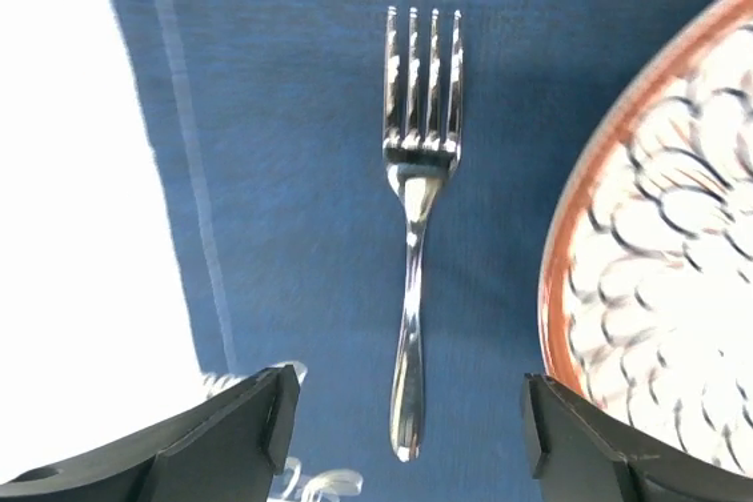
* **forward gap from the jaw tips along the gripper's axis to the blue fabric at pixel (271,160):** 8.4cm.
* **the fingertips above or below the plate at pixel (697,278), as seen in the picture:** Below.
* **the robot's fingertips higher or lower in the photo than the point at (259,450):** Higher.
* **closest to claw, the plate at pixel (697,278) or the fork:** The fork.
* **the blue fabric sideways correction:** 5.1cm to the left.
